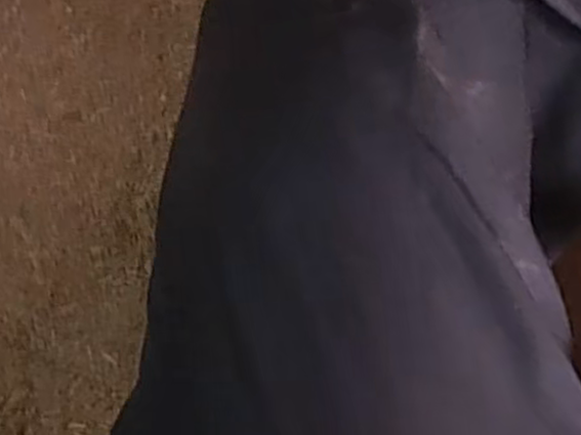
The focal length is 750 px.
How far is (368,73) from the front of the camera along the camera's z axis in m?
0.235

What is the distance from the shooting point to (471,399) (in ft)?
0.767

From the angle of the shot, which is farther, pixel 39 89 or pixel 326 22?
pixel 39 89

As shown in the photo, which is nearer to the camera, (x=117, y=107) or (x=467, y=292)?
(x=467, y=292)

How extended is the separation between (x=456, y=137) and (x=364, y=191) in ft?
0.106

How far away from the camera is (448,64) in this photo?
0.240 metres

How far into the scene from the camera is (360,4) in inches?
9.35

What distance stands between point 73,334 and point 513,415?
1.014 feet

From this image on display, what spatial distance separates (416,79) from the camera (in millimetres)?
233

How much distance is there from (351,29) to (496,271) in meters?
0.087

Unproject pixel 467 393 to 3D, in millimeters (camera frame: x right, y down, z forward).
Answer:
(53, 53, 234)

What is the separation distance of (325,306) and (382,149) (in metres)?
0.052

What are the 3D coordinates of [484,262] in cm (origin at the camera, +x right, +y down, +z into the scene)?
(5.8, 1.4, 23.6)

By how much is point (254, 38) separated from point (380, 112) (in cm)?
5.0

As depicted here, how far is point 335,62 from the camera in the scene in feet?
0.781

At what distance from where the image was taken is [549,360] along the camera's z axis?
0.247 meters

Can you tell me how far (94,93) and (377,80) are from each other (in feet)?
0.897

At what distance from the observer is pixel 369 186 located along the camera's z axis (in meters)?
0.236

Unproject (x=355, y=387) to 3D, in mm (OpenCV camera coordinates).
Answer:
(20, 53, 237)

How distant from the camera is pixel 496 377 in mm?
236

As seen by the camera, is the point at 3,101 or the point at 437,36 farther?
the point at 3,101
